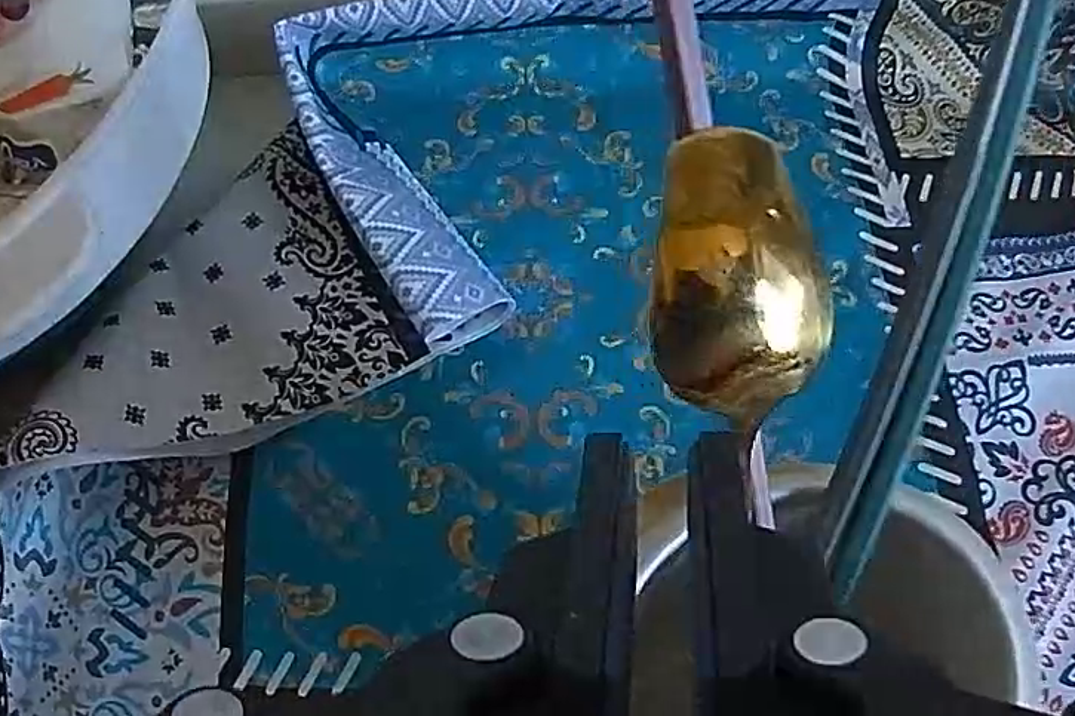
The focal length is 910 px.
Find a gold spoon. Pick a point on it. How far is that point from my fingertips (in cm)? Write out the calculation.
Where the fingertips would meet: pixel (671, 470), depth ≈ 13.1 cm
Gold spoon: pixel (740, 304), depth ≈ 14.3 cm
Ahead = object depth - fingertip depth = 14.3 - 13.1 = 1.2 cm
Right of the fingertips ≈ 1.1 cm
Down from the fingertips ≈ -2.4 cm
Distance = √(ahead² + right² + down²) = √(1.2² + 1.1² + (-2.4)²) = 2.9 cm
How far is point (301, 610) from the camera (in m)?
0.232
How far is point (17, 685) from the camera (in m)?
0.200
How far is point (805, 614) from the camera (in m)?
0.085
